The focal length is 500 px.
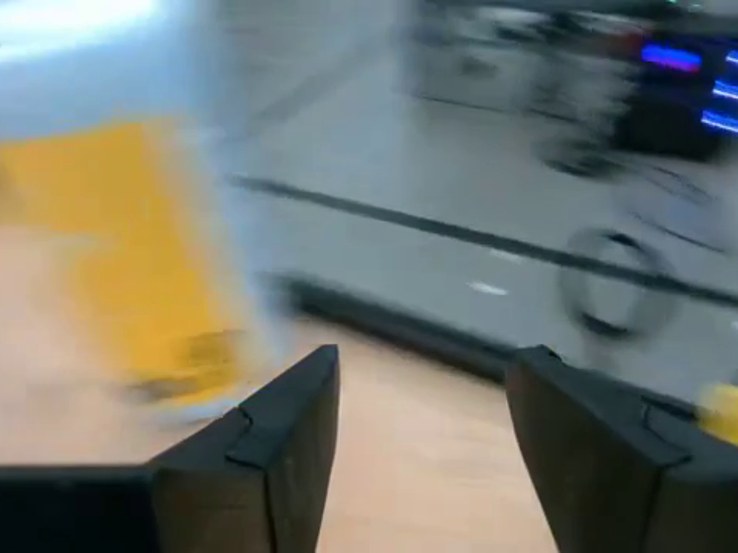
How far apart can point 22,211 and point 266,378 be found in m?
0.162

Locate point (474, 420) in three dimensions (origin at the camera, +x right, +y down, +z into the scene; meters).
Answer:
(0.061, 0.083, 0.285)

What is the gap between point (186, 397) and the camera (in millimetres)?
273

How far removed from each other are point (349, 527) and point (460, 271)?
4.463 feet

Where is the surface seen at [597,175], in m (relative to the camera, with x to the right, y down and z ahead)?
(0.889, -0.391, 1.930)

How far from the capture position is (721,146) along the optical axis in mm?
1891

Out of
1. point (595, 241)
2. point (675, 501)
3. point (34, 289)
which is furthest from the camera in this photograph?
point (595, 241)

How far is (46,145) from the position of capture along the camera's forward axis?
17.0 cm

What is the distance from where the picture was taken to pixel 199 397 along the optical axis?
27.6 centimetres

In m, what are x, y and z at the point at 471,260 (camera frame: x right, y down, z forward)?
(0.328, -0.051, 1.599)

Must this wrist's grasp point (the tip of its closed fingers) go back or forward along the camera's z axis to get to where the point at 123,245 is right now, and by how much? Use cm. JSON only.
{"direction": "forward", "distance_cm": 9.4}

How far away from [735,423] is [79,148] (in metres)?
0.291

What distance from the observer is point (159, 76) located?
0.179m

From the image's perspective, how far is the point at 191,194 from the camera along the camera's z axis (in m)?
0.209

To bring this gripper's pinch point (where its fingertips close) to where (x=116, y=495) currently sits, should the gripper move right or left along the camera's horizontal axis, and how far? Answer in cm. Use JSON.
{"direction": "left", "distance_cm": 2.9}

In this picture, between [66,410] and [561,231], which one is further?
[561,231]

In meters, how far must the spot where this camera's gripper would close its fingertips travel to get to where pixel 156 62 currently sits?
0.146

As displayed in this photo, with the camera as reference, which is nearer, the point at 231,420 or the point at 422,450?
the point at 231,420

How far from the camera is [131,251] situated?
206mm

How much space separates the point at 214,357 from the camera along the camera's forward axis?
26.3 centimetres

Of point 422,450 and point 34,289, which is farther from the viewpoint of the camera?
point 34,289

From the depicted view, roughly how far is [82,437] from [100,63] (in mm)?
225

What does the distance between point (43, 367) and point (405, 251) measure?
53.89 inches

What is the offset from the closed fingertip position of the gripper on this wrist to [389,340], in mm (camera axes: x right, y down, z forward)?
(3, 23, 220)

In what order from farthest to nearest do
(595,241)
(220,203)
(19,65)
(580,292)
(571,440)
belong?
(595,241)
(580,292)
(220,203)
(19,65)
(571,440)

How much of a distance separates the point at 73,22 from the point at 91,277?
99 mm

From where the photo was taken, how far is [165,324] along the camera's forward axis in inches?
9.31
